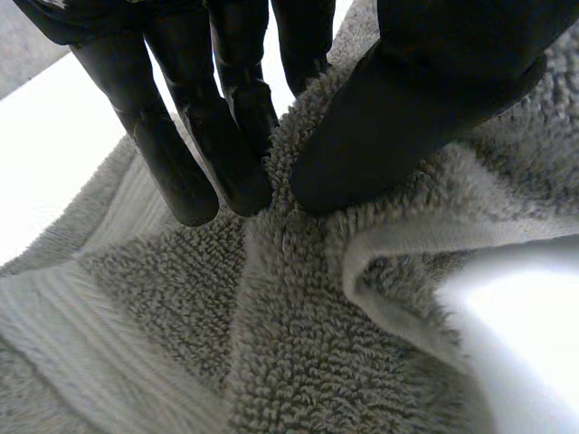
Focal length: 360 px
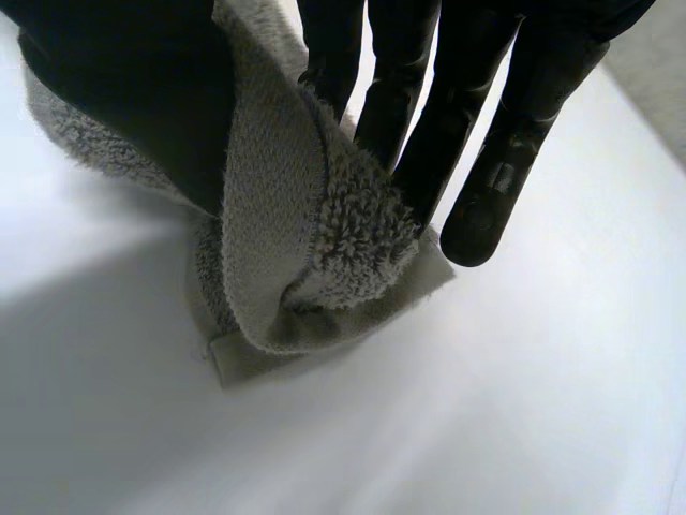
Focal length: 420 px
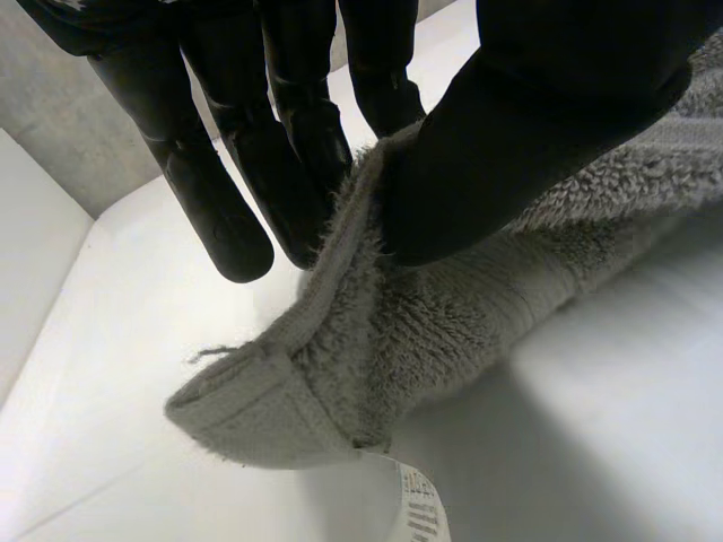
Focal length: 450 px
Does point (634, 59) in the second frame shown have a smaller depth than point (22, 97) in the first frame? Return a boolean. false
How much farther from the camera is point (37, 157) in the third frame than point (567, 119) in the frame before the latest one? 5.1 inches
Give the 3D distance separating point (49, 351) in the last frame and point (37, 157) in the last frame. 13.7 inches
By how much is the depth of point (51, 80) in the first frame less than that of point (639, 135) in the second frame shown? 3.0 inches
